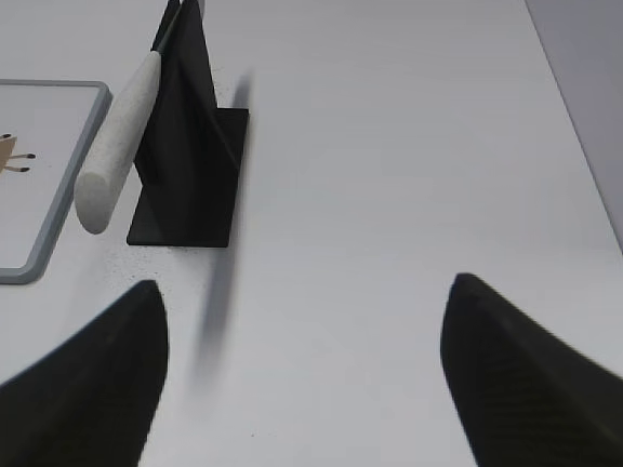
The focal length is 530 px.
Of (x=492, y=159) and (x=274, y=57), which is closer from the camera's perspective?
(x=492, y=159)

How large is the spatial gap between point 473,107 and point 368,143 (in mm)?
110

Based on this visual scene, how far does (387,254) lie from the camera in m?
0.398

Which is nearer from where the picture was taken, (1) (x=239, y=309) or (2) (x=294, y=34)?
(1) (x=239, y=309)

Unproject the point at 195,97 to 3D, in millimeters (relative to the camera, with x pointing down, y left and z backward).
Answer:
(-98, 84, -379)

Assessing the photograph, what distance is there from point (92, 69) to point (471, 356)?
20.22 inches

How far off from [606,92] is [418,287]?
0.235 metres

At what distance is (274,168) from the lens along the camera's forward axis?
0.447m

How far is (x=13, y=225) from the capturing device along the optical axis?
40.6cm

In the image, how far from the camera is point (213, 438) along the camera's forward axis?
0.324 m

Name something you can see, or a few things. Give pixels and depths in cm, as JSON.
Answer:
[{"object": "bare counter", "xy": [397, 186], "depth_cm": 43.6}]

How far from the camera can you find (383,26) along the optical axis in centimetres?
56.3

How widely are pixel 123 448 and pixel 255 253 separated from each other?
0.303 meters

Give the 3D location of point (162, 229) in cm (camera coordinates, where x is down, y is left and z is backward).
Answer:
(-0.3, 10.8, -38.6)

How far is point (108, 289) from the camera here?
381 millimetres

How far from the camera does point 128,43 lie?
541 millimetres

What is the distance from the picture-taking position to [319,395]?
1.109 ft

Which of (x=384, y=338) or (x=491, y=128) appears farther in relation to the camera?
(x=491, y=128)
